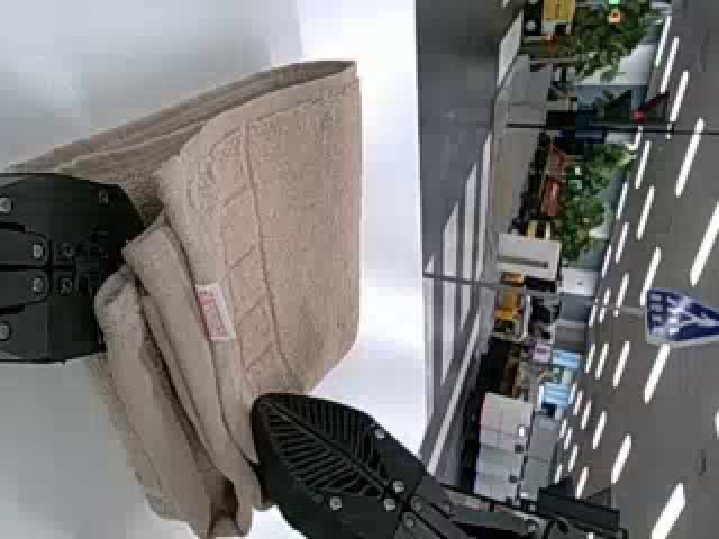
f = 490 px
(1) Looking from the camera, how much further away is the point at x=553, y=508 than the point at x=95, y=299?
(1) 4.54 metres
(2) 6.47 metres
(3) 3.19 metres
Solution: 1
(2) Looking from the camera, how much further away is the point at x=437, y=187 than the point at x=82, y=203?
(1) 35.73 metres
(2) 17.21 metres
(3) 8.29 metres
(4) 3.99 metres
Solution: 4
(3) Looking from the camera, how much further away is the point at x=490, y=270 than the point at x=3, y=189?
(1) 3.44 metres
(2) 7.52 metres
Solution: 2
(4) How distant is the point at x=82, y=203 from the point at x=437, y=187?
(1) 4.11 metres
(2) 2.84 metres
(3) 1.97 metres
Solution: 1
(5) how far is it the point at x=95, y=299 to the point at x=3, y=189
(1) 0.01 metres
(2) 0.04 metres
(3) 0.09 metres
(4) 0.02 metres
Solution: 2
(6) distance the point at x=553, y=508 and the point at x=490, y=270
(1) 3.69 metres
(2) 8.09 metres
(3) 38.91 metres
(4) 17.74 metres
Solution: 1
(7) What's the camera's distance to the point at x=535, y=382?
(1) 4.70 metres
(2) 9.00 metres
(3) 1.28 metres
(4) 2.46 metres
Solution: 2
